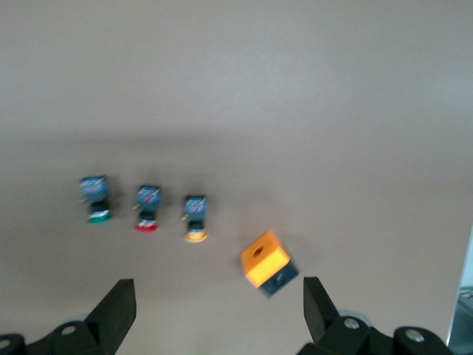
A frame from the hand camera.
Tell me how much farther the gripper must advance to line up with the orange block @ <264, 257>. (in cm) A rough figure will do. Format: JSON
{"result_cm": 31}

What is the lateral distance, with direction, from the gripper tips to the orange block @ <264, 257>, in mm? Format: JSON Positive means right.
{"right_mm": 59}

